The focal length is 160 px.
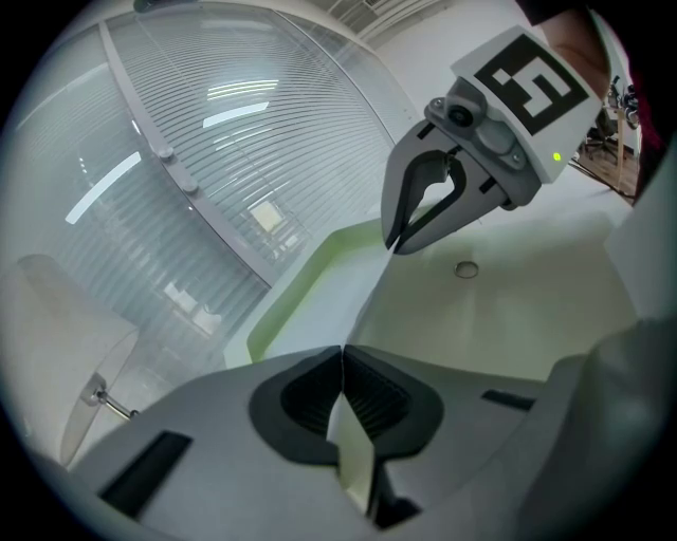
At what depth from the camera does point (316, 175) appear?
419mm

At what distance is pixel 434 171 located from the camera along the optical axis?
12.2 cm

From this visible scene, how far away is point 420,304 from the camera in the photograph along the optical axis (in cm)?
15.1

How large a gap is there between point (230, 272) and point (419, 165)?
1.086 feet

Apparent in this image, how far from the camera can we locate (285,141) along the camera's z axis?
35.2 cm

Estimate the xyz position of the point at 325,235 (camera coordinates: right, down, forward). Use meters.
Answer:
(-0.028, -0.060, 0.285)

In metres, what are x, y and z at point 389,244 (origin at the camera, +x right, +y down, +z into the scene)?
(0.043, -0.021, 0.137)

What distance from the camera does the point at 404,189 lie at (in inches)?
4.66

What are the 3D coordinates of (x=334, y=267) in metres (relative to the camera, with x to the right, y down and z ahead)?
(-0.011, 0.000, 0.272)

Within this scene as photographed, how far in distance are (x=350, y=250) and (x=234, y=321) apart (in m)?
0.260

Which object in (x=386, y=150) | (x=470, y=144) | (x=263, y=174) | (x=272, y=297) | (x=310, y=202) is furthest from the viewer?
(x=386, y=150)

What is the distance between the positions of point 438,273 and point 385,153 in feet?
2.778

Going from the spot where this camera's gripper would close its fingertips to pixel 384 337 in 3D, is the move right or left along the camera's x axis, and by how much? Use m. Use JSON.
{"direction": "right", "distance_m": 0.034}

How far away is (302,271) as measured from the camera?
0.246 metres

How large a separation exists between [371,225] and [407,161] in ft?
0.412

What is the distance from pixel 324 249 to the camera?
0.276m

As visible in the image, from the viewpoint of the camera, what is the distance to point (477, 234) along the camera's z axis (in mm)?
165

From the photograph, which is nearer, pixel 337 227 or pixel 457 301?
pixel 457 301

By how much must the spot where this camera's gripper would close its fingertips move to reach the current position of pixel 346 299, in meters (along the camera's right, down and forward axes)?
(-0.001, -0.012, 0.094)

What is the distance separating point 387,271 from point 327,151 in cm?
46.8

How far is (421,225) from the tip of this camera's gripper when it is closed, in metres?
0.104

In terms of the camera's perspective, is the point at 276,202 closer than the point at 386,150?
Yes

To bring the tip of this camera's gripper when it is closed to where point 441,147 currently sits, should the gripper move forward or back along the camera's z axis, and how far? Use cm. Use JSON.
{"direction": "back", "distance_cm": 1.9}

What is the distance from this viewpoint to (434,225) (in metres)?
0.112

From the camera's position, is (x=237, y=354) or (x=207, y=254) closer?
(x=237, y=354)

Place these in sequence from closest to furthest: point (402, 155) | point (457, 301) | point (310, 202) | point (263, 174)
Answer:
point (402, 155), point (457, 301), point (263, 174), point (310, 202)

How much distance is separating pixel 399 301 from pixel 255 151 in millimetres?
431
